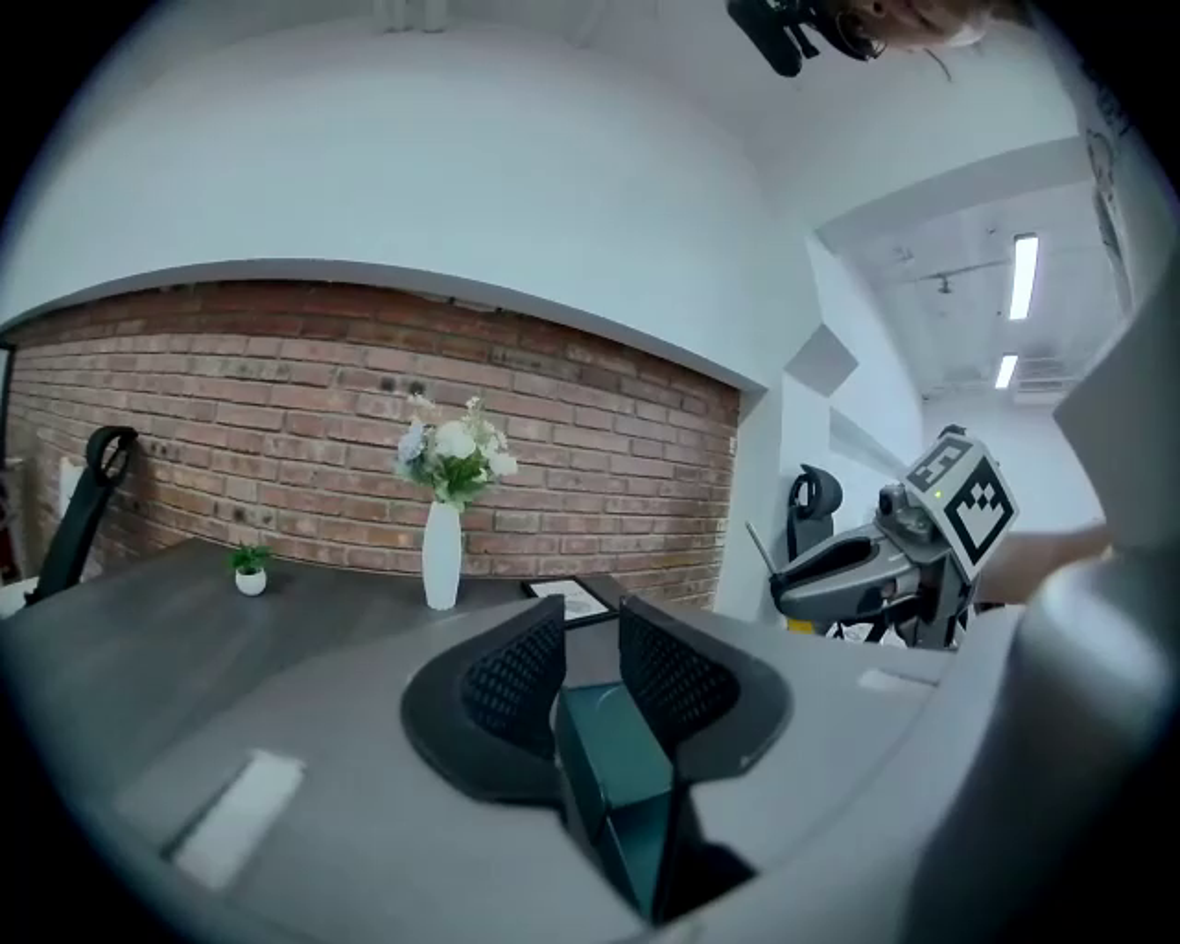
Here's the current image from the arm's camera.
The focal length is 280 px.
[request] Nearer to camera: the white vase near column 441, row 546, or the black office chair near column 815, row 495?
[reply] The white vase is closest.
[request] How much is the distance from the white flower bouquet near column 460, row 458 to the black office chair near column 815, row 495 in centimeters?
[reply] 90.7 centimetres
